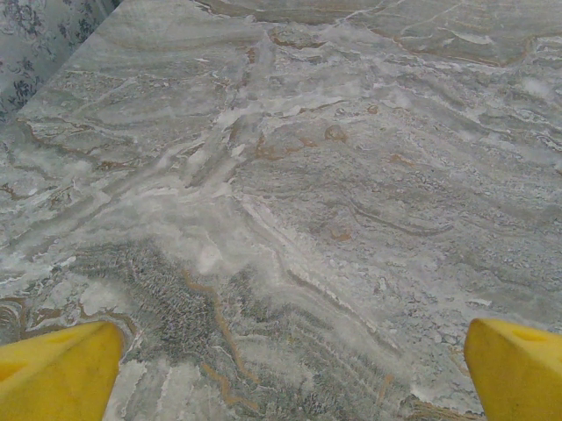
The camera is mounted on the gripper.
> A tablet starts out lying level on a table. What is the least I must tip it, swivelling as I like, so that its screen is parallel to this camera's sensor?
36 degrees.
